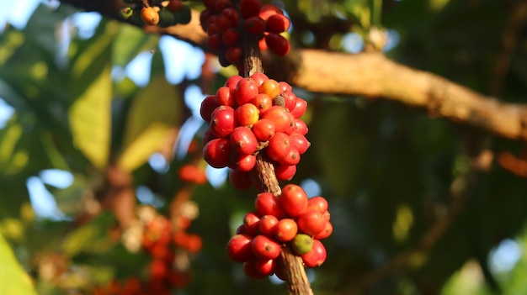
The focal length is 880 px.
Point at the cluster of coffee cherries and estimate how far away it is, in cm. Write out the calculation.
Location: (254, 127)
Endpoints: (209, 125), (306, 129)
Apparent size = √((306 − 209)² + (129 − 125)²) = 97 px
Physical size ≈ 4.4 cm
Distance = focal length × physical size ÷ apparent size = 880 × 4.4 ÷ 97 = 39.9 cm
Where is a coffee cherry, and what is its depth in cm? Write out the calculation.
Location: (293, 200)
Endpoints: (290, 184), (296, 216)
Apparent size = √((296 − 290)² + (216 − 184)²) = 33 px
Physical size ≈ 1.4 cm
Distance = focal length × physical size ÷ apparent size = 880 × 1.4 ÷ 33 = 37.3 cm
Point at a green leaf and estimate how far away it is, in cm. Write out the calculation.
Location: (93, 120)
Endpoints: (92, 163), (106, 66)
Apparent size = √((106 − 92)² + (163 − 66)²) = 98 px
Physical size ≈ 8.9 cm
Distance = focal length × physical size ÷ apparent size = 880 × 8.9 ÷ 98 = 79.9 cm
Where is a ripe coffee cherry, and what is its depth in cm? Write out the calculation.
Location: (279, 118)
Endpoints: (267, 110), (294, 127)
Apparent size = √((294 − 267)² + (127 − 110)²) = 32 px
Physical size ≈ 1.4 cm
Distance = focal length × physical size ÷ apparent size = 880 × 1.4 ÷ 32 = 38.5 cm
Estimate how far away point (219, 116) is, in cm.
39.3
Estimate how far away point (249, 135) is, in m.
0.385
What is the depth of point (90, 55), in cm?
81.9
